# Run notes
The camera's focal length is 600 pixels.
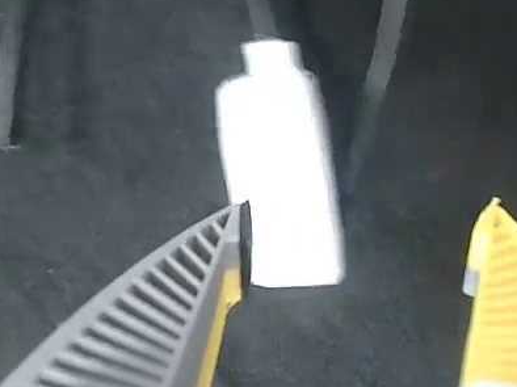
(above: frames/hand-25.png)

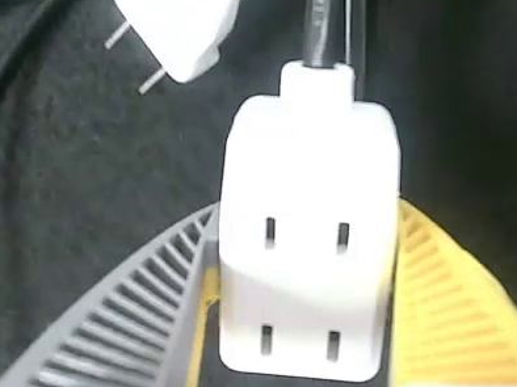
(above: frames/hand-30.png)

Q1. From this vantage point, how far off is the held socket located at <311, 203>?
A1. approximately 10.3 centimetres

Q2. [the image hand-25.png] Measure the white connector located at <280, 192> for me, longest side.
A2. approximately 5.7 centimetres

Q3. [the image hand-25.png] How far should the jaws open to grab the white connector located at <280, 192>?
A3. approximately 2.4 centimetres

